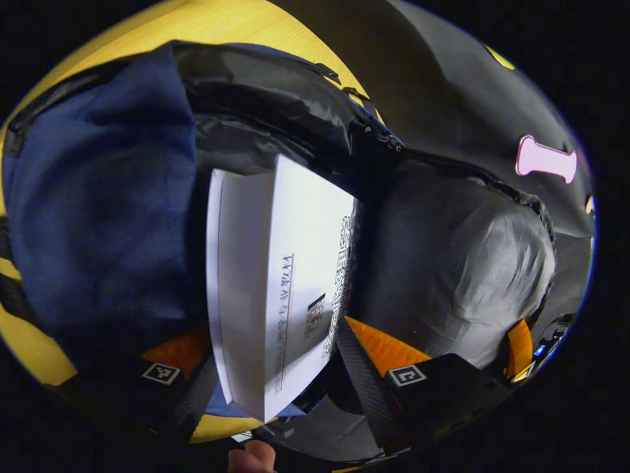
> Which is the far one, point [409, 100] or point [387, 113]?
point [387, 113]
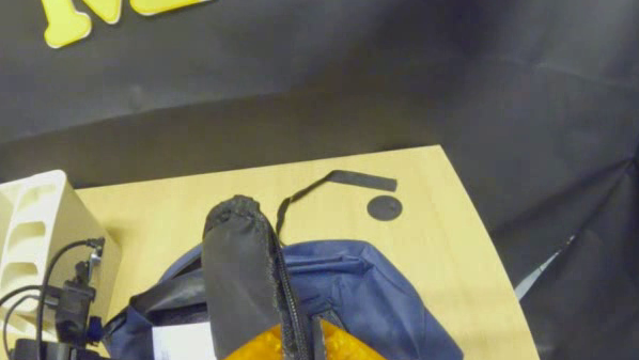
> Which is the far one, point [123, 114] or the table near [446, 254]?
point [123, 114]
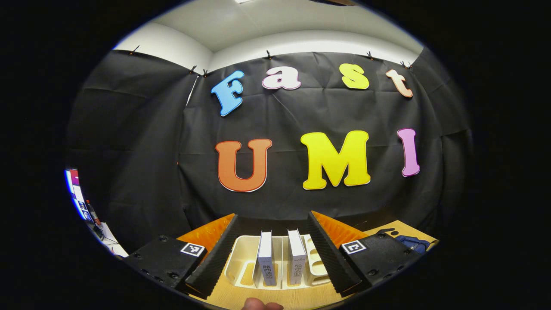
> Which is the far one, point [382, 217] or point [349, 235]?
point [382, 217]
